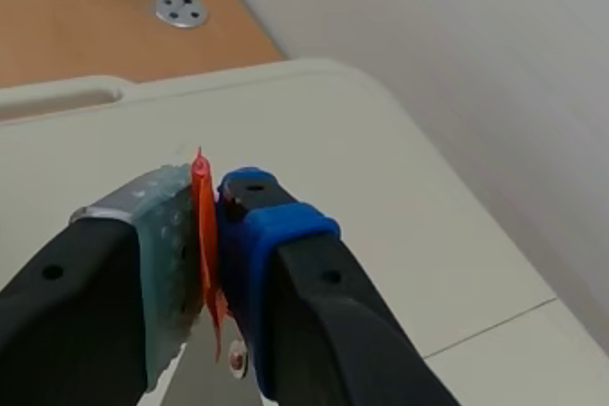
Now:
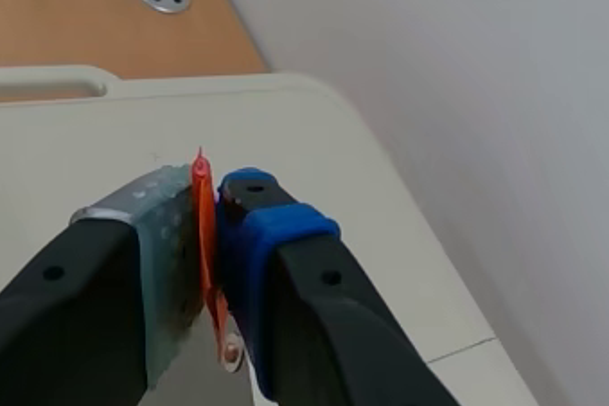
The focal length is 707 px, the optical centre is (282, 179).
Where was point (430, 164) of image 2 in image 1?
[469, 136]
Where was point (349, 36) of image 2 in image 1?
[369, 21]
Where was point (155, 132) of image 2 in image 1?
[174, 130]
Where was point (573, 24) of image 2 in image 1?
out of view
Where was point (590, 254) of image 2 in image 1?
out of view
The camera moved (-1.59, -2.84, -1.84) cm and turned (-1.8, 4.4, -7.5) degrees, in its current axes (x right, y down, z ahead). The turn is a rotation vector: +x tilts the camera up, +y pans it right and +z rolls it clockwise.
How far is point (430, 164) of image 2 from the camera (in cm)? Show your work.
In image 1: (469, 136)
Lens distortion: small
Without the rotation = (469, 136) rotated by (1.8, -4.4, 7.5) degrees = (418, 136)
Shift in y = 136 - 164 = -28 px
Pixels from centre = 136 - 179 = -43 px
Depth = (focal length * move down - pixels from centre * move ahead) / shift = (707 * (-2.84) - (-43) * (-1.84)) / (-28) = (-2007.88 - 79.12) / (-28) = -2087 / (-28) = 74.5 cm
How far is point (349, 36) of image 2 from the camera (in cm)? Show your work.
In image 1: (369, 21)
Lens distortion: small
Without the rotation = (369, 21) rotated by (1.8, -4.4, 7.5) degrees = (336, 8)
Shift in y = 8 - 36 = -28 px
Pixels from centre = 8 - 179 = -171 px
Depth = (focal length * move down - pixels from centre * move ahead) / shift = (707 * (-2.84) - (-171) * (-1.84)) / (-28) = (-2007.88 - 314.64) / (-28) = -2322.52 / (-28) = 82.9 cm
